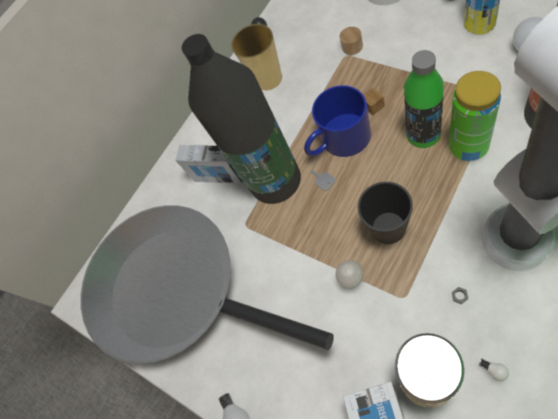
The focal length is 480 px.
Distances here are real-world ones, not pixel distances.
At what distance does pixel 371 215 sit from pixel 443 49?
34.0 centimetres

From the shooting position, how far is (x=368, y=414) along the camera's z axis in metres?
0.542

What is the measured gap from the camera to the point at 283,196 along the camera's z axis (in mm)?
754

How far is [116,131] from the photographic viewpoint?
0.887m

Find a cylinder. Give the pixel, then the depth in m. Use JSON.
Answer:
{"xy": [351, 40], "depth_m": 0.824}

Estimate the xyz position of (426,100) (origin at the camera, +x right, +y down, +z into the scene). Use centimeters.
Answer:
(19.8, -14.7, 63.0)

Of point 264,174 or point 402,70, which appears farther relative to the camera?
point 402,70

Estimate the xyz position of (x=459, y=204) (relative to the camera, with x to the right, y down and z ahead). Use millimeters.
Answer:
(265, -8, 685)

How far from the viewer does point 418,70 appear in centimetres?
59.8

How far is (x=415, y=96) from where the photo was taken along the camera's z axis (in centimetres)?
63.2

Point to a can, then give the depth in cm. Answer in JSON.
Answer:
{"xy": [429, 369], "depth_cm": 50.6}

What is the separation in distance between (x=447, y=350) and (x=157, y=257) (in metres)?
0.472

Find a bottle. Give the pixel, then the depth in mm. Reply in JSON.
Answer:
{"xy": [240, 121], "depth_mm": 575}

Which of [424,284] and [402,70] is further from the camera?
[402,70]

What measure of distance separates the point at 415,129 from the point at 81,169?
569 millimetres

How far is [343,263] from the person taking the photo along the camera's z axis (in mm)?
660

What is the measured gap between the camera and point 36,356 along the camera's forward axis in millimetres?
1856

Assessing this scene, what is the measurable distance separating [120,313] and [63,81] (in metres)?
0.370

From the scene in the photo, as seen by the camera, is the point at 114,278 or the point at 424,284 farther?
the point at 114,278

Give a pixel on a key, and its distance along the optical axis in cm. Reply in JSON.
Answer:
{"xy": [324, 180], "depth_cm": 75.8}

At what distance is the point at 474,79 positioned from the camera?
0.599m
